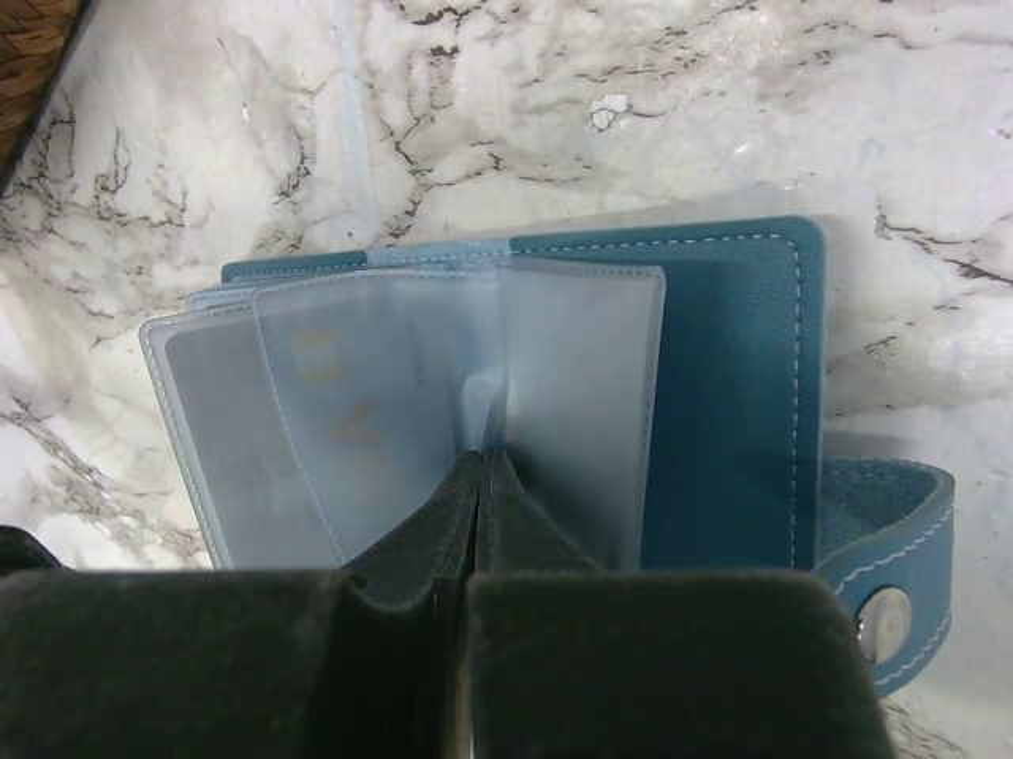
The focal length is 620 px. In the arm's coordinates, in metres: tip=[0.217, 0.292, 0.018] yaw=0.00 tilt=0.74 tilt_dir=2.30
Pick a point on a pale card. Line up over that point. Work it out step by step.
Pale card: at (342, 419)
Where the gripper would land: (497, 455)
Offset right in the image ≈ -0.021 m
Offset up in the image ≈ 0.016 m
Image right, in the arm's axes = (cos(yaw), sin(yaw)) = (cos(0.00), sin(0.00)) = (1.000, 0.000)
Image up, in the arm's axes = (-sin(yaw), cos(yaw)) = (0.000, 1.000)
Move = offset right × image right + offset up × image up = -0.021 × (1.000, 0.000) + 0.016 × (0.000, 1.000) = (-0.021, 0.016) m
Goal = tip + move = (0.217, 0.292) + (-0.021, 0.016) = (0.196, 0.308) m
Length of the move = √((-0.021)² + 0.016²) = 0.026 m
Already lined up (within 0.02 m)? 0.026 ≥ 0.02, so no
